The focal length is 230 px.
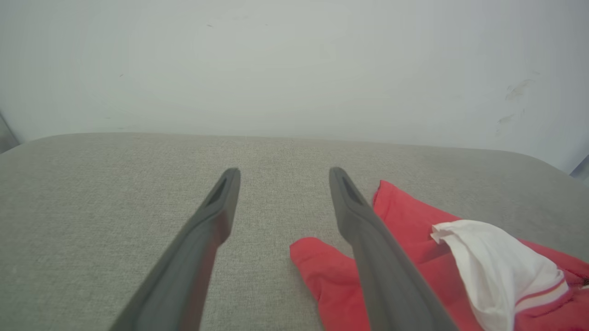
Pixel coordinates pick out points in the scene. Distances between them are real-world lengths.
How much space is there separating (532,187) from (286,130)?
20.21 inches

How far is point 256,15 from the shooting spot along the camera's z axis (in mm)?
465

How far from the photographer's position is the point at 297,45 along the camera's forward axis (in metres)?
0.502

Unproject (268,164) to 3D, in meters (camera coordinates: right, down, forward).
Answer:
(-0.035, 0.010, 0.334)

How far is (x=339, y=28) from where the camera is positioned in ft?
1.613

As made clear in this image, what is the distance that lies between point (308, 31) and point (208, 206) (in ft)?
1.672

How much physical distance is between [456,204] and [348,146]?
0.191 metres

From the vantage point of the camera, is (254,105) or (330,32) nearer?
(330,32)

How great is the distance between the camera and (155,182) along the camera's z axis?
0.915 feet

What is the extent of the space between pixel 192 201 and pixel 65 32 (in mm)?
520

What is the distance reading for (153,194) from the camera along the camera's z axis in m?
0.261

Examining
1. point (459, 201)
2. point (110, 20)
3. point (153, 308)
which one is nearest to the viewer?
point (153, 308)

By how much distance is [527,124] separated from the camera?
67.3 cm

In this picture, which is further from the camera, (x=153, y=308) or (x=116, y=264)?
(x=116, y=264)

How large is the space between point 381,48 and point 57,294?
25.42 inches

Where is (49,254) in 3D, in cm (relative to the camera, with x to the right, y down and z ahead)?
(-21.7, 8.7, 18.8)

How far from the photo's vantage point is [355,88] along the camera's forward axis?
56.7 centimetres

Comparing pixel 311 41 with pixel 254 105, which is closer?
pixel 311 41

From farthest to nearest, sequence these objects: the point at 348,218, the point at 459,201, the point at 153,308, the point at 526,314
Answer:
the point at 459,201
the point at 526,314
the point at 348,218
the point at 153,308

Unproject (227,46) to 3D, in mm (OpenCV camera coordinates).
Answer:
(-142, -246, 492)

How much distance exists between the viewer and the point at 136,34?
46.4 cm

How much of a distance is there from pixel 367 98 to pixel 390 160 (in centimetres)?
25.5

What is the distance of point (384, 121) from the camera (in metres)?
0.626
